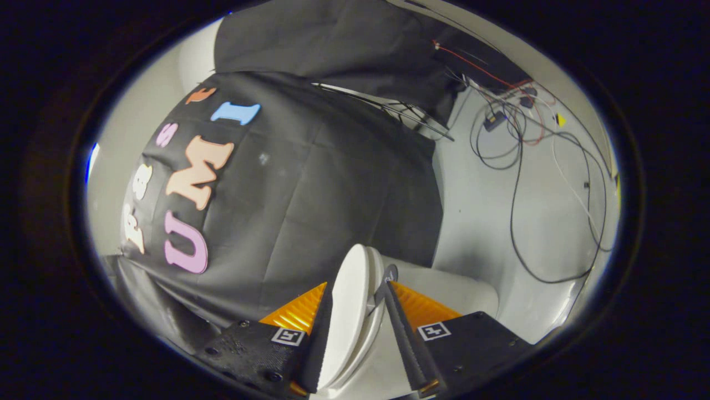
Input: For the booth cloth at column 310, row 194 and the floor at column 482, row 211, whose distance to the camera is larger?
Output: the booth cloth
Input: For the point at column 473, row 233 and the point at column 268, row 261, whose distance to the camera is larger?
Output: the point at column 268, row 261
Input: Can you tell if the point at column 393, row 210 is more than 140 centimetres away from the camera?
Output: no
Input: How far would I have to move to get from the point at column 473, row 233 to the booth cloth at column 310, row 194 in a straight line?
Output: about 50.3 centimetres
